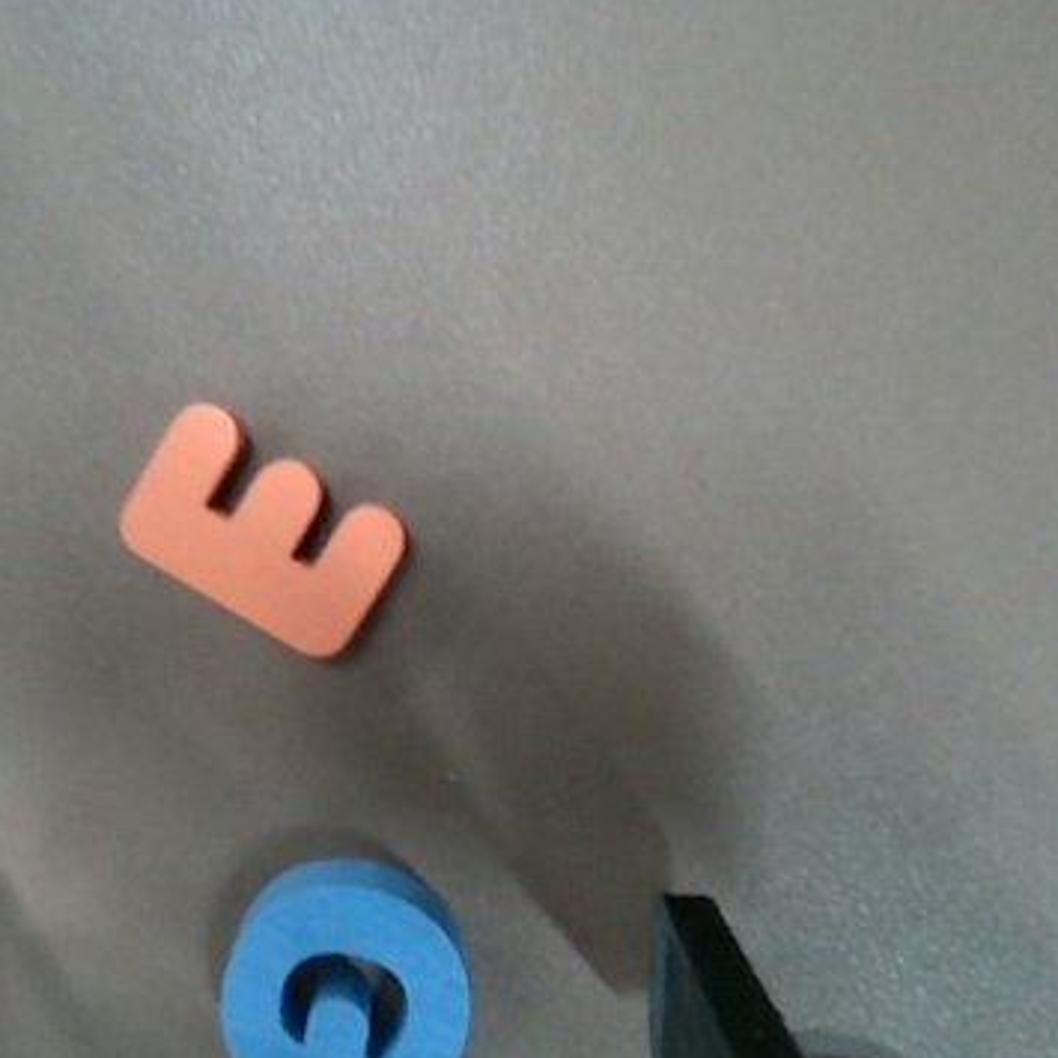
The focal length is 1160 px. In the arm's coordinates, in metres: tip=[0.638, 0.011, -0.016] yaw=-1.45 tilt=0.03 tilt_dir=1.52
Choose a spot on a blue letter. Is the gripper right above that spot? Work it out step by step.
Blue letter: at (347, 984)
Spot straight below the gripper: (315, 947)
Gap right in the picture: about 0.005 m
Gap up in the picture: about 0.002 m
Picture right, in the arm's axes = (cos(yaw), sin(yaw)) = (cos(-1.45), sin(-1.45)) = (0.121, -0.993)
Picture up, in the arm's axes = (-sin(yaw), cos(yaw)) = (0.993, 0.121)
Move = gap right * picture right + gap up * picture up = 0.005 * (0.121, -0.993) + 0.002 * (0.993, 0.121) = (0.003, -0.005) m
Target = tip + move = (0.638, 0.011) + (0.003, -0.005) = (0.641, 0.006) m
Distance to move = sqrt(0.003^2 + (-0.005)^2) = 0.006 m
Lined up (within 0.02 m)? 0.006 < 0.02, so yes
